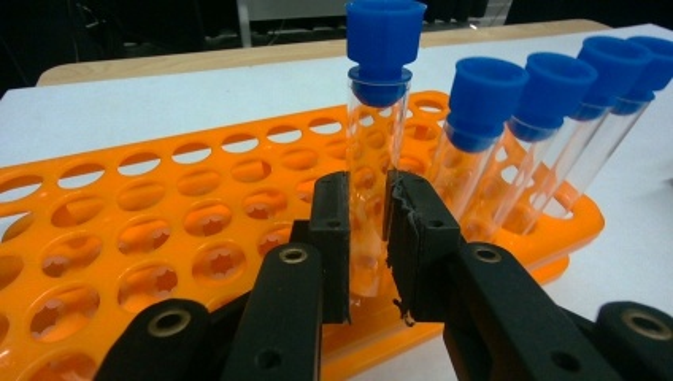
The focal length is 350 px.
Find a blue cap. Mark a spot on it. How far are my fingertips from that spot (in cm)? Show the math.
Where the fingertips would meet: at (366, 213), depth ≈ 11.4 cm
Blue cap: at (489, 81), depth ≈ 7.4 cm
Forward = object depth - fingertip depth = 7.4 - 11.4 = -4.0 cm
Right of the fingertips ≈ 2.3 cm
Down from the fingertips ≈ -3.1 cm
Total distance = sqrt(forward^2 + right^2 + down^2) = sqrt((-4.0)^2 + 2.3^2 + (-3.1)^2) = 5.6 cm
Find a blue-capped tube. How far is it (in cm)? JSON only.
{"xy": [384, 21], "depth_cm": 6.0}
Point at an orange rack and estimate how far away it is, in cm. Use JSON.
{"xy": [143, 223], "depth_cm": 13.1}
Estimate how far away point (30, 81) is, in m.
1.043
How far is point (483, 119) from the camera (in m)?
0.080
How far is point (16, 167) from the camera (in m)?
0.145
